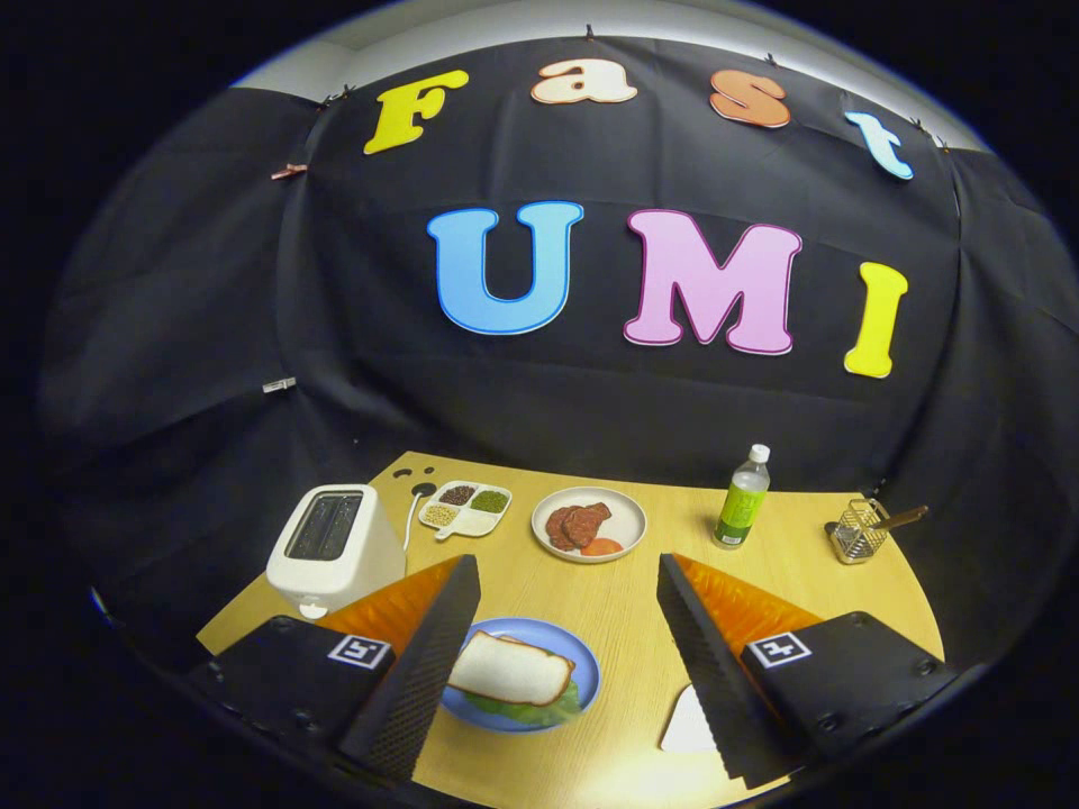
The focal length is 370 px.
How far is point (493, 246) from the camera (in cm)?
65.3
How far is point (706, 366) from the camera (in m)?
0.694
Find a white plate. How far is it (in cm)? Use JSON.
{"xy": [624, 526], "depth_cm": 62.2}
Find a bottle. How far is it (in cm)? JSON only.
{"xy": [749, 479], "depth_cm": 51.7}
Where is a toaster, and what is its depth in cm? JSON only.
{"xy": [338, 554], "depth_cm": 31.4}
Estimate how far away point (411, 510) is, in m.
0.649
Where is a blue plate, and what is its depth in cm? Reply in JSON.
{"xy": [538, 633], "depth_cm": 38.7}
